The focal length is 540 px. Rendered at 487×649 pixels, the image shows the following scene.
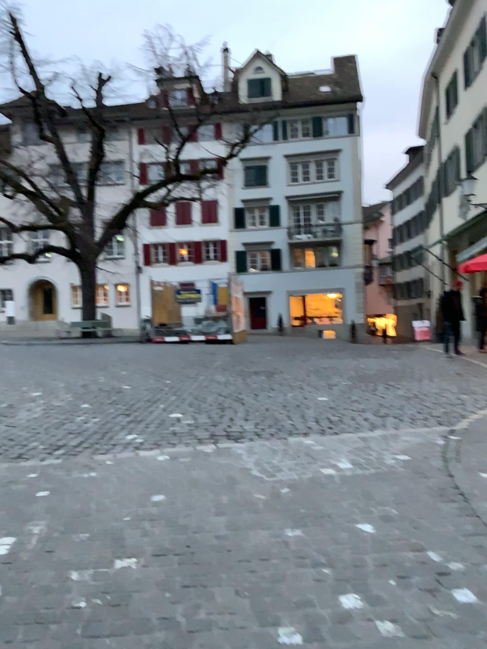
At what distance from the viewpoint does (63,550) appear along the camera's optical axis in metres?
2.90

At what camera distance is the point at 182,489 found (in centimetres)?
380

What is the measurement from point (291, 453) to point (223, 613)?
2.36 metres

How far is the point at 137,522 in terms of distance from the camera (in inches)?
128

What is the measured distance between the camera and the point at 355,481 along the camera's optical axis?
3896mm

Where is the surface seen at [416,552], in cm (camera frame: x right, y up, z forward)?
(90, -122, 282)

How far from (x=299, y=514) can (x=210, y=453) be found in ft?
4.72

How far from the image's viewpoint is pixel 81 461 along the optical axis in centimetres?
446

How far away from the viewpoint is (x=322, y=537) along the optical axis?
301 centimetres

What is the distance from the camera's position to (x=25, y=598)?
243cm

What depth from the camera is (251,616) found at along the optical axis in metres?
2.26

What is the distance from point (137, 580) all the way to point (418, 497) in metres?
1.95

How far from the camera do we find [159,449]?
478 cm

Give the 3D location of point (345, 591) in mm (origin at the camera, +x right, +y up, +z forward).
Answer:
(466, -1244, 2467)

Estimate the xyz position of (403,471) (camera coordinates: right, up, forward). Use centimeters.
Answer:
(121, -116, 407)
